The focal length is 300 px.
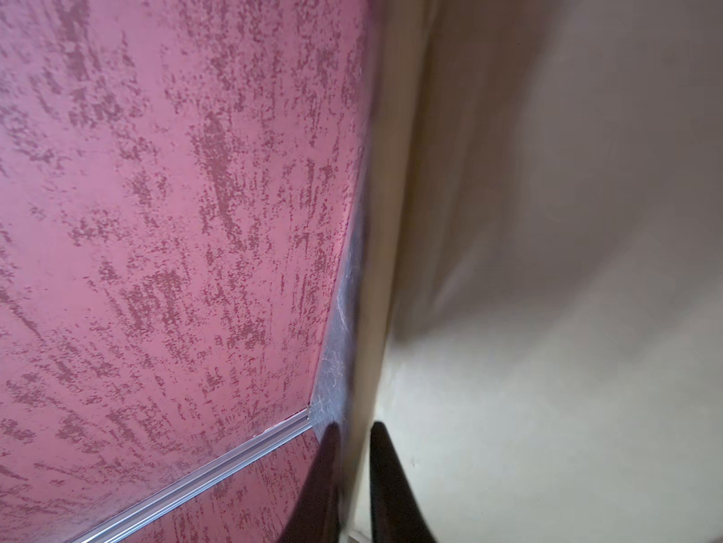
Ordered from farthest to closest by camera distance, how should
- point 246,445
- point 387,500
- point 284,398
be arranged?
point 246,445 → point 284,398 → point 387,500

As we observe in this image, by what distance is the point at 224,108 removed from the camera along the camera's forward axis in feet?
0.673

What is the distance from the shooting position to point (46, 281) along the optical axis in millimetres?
212

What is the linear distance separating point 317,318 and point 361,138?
0.285m

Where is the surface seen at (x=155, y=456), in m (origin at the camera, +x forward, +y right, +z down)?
(0.495, -0.341, 0.285)

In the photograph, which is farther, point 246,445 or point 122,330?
point 246,445

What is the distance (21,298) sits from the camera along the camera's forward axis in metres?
0.210

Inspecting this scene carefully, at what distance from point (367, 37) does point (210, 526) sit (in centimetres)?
82.2

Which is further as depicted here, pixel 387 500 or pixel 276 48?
pixel 276 48

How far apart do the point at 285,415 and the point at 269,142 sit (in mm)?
654

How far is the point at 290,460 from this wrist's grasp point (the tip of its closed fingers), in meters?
0.750

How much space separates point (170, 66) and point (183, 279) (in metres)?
0.171

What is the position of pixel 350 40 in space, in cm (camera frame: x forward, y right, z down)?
(22.4, -0.9, -16.1)

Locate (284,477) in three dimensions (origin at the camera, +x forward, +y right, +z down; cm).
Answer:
(70.2, -17.9, 44.2)

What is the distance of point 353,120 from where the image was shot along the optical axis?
27.3 cm

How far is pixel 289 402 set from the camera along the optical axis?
0.687 meters

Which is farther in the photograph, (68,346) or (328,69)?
(68,346)

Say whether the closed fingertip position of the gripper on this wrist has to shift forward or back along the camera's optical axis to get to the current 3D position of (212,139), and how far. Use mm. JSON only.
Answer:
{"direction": "forward", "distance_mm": 117}

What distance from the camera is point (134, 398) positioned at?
1.179 ft

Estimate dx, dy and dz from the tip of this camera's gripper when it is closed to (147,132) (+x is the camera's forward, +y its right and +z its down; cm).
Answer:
(9.2, -13.5, -13.2)

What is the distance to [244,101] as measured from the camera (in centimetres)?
20.9

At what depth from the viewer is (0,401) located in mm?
256

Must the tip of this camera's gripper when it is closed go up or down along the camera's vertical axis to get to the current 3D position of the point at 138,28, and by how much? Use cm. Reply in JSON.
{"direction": "up", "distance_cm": 17.0}

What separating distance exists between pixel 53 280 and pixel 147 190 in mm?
95

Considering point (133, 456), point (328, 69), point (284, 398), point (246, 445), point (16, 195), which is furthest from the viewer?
point (246, 445)

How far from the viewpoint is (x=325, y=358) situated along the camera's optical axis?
511mm

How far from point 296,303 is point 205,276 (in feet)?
0.490
